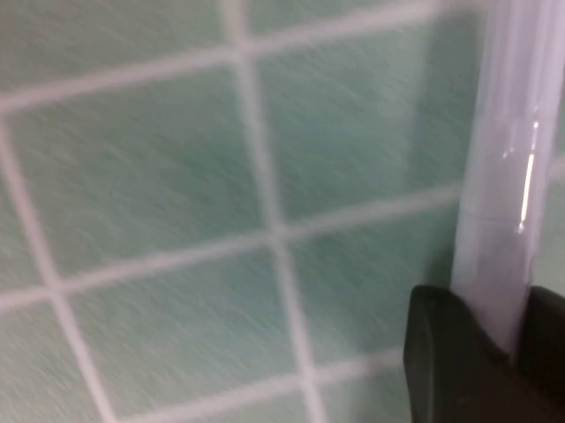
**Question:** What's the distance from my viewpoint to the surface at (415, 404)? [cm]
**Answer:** I'd say 11 centimetres.

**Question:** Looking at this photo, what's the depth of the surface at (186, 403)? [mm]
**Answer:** Its depth is about 126 millimetres.

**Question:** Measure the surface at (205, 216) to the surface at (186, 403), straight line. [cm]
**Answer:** My estimate is 5 centimetres.

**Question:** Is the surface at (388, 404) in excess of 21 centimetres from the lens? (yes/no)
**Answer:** no

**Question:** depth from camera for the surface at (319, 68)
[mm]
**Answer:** About 106 millimetres from the camera.

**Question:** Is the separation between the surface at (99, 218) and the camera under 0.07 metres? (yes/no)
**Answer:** no

